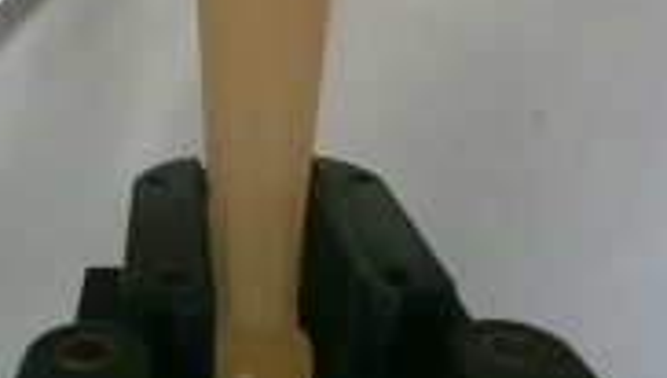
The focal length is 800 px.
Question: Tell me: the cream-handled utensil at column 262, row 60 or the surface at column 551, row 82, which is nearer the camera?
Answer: Looks like the cream-handled utensil at column 262, row 60.

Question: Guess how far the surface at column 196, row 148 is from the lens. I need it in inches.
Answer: Looks like 5.2 in.

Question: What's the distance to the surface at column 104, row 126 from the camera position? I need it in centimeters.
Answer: Its depth is about 12.7 cm.

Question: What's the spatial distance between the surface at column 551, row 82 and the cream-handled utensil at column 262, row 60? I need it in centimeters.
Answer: Around 8.4 cm, point to point.

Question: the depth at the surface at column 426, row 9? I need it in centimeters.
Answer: I'd estimate 14.3 cm.

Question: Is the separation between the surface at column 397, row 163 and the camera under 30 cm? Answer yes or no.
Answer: Yes.

